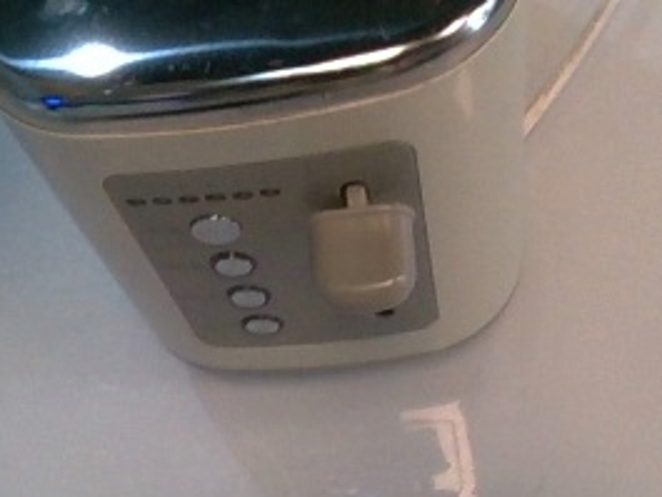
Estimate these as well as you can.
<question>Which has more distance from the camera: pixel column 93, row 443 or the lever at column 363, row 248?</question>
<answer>Pixel column 93, row 443</answer>
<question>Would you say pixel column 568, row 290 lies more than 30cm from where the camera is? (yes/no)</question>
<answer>Yes</answer>
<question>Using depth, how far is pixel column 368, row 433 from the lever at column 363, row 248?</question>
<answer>~13.3cm</answer>
